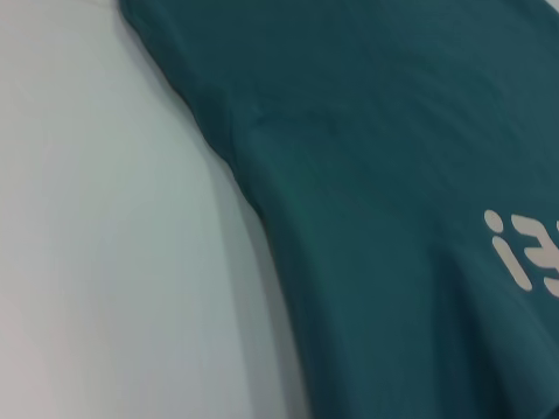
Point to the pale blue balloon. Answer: no pale blue balloon in this image
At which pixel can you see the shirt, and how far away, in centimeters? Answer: 384,96, 43.3 cm
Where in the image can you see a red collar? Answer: no red collar in view
